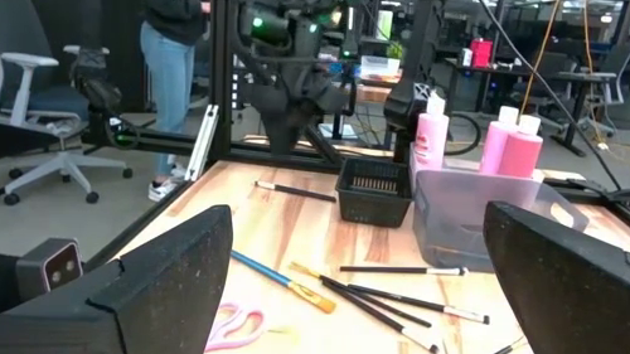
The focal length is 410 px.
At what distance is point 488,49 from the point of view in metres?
3.42

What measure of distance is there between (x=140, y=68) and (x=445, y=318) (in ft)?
12.28

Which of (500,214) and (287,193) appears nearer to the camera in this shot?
(500,214)

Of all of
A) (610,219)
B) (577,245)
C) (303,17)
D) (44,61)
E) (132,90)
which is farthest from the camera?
(132,90)

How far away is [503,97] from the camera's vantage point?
442.2 cm

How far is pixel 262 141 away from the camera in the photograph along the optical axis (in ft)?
2.94

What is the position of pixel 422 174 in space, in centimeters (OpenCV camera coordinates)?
(15.8, -0.4, 60.0)

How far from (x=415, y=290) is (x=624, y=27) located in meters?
4.92

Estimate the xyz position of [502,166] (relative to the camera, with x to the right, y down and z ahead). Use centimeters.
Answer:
(29.2, -1.6, 62.9)

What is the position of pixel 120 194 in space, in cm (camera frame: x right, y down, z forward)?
(-116.7, 10.3, 251.8)

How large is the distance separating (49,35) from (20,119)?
0.95 m

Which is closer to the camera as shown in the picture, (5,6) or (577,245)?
(577,245)

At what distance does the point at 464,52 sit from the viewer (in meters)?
3.47

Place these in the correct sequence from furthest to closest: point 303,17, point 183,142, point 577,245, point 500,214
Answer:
point 183,142
point 303,17
point 500,214
point 577,245

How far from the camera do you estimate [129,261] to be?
0.249 feet

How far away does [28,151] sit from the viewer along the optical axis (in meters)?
2.92

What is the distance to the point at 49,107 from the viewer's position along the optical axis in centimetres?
222.1

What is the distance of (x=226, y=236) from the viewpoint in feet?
0.34

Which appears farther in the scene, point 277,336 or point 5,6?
point 5,6

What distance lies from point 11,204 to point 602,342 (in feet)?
9.20

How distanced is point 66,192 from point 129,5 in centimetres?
179.7

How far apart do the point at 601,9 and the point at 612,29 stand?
0.805 ft

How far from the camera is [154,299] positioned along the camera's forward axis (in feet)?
0.23
